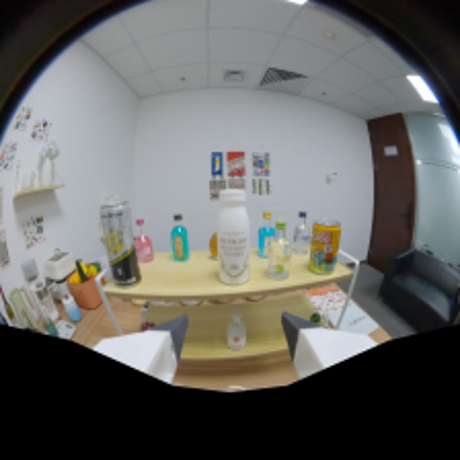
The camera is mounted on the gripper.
closest to lens, the dark blender jar or the pink bottle seen at (144, 245)	The dark blender jar.
the big white bottle seen at (233, 243) aperture needed	4.6 cm.
more remote of the orange pot and the yellow can	The orange pot.
object length the big white bottle seen at (233, 243)	14.7 cm.
viewer distance to the wooden shelf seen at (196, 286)	28.2 cm.
which nearer the teal bottle seen at (179, 239) vs the big white bottle seen at (233, 243)	The big white bottle.
